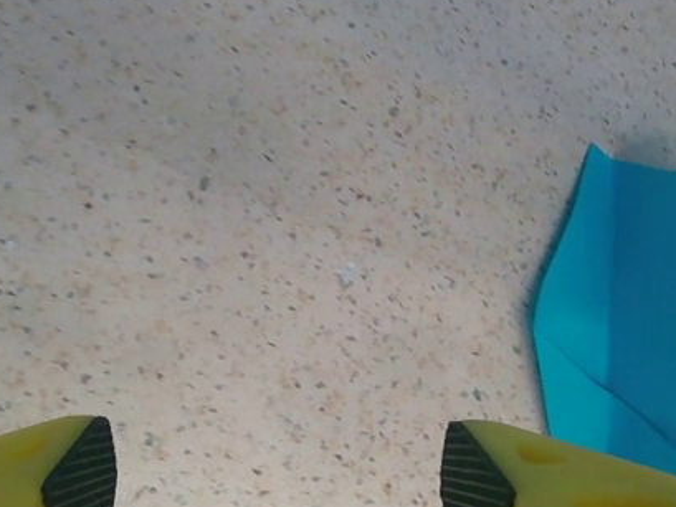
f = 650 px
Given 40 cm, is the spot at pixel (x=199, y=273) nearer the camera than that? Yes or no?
yes
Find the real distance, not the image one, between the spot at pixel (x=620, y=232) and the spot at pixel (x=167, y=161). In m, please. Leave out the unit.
0.203
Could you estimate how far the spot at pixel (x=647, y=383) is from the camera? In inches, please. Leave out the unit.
11.1
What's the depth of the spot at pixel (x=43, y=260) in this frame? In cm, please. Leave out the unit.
20.3
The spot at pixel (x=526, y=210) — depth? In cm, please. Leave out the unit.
28.6
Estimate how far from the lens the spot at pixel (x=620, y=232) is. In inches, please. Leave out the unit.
11.9
